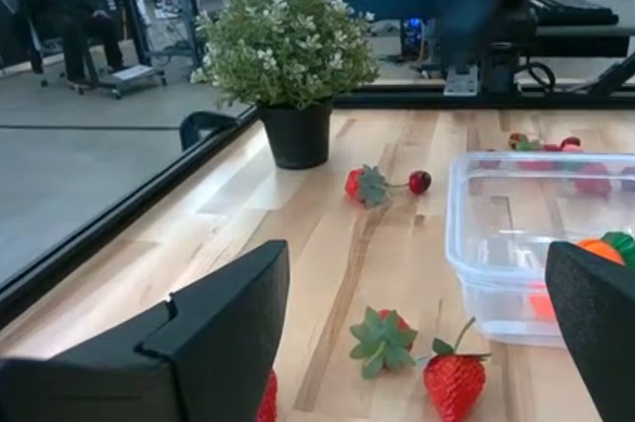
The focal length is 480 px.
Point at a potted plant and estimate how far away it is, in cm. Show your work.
Pixel: (287, 58)
Opposite edges: (244, 101), (342, 3)
Apparent size = √((342 - 244)² + (101 - 3)²) = 139 px
Actual size ≈ 13.9 cm
Depth = focal length × actual size / apparent size = 480 × 13.9 / 139 = 48.0 cm
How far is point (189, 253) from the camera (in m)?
0.41
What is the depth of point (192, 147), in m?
0.58
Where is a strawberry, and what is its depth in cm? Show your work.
Pixel: (455, 378)
Opposite edges: (425, 388), (482, 365)
Apparent size = √((482 - 425)² + (388 - 365)²) = 61 px
Actual size ≈ 3.3 cm
Depth = focal length × actual size / apparent size = 480 × 3.3 / 61 = 26.0 cm
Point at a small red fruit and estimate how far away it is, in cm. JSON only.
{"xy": [420, 179], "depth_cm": 47.9}
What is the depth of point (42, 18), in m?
3.42
